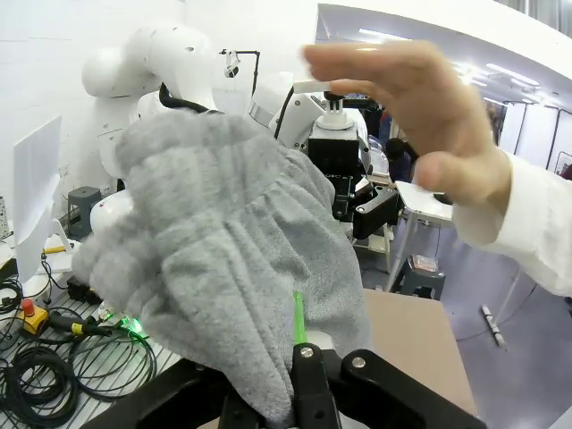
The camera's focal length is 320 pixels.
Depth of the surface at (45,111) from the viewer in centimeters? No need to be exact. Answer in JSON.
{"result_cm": 210}
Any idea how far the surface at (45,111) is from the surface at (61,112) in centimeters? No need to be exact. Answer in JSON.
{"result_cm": 20}
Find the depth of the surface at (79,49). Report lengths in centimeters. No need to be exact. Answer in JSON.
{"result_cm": 223}
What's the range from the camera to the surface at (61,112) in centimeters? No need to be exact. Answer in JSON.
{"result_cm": 229}
